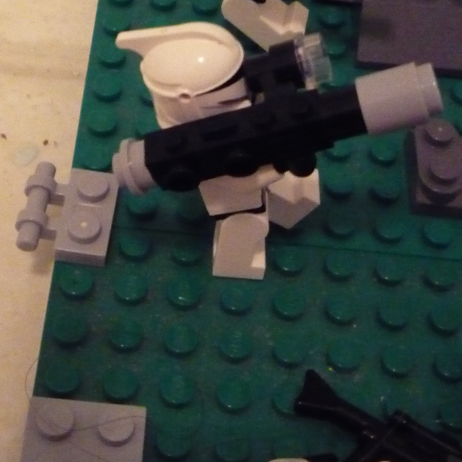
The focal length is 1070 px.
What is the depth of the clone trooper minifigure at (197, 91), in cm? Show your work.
Opposite edges: (221, 27), (221, 277)
Real size ≈ 3.6 cm
Apparent size = 277 - 27 = 250 px
Distance = focal length · real size / apparent size = 1070 · 3.6 / 250 = 15.4 cm
